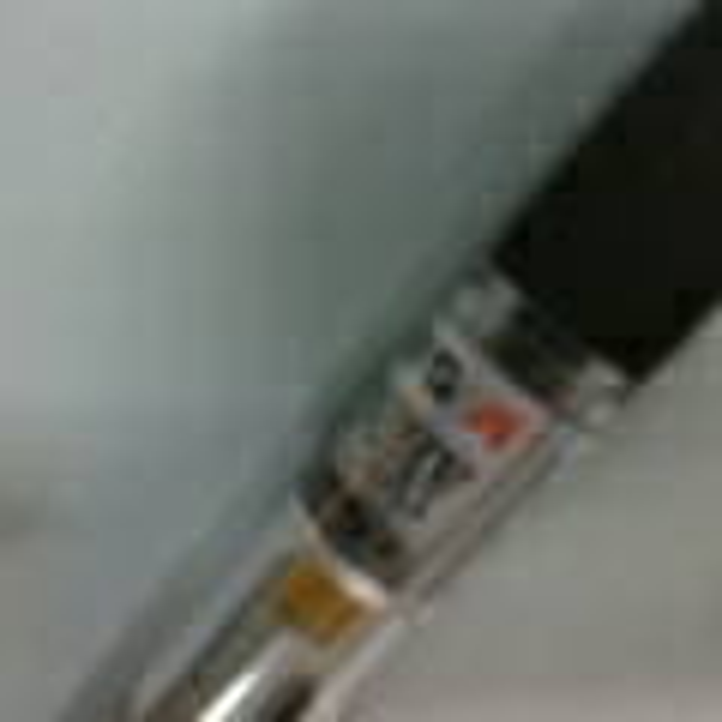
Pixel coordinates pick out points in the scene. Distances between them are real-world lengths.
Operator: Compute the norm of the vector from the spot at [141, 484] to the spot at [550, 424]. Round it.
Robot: Close to 0.03m.
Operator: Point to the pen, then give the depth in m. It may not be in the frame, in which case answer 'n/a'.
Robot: [454, 436], 0.05m
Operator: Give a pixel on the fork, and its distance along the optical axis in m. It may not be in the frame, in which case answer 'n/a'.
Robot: n/a
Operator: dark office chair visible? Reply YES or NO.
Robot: NO
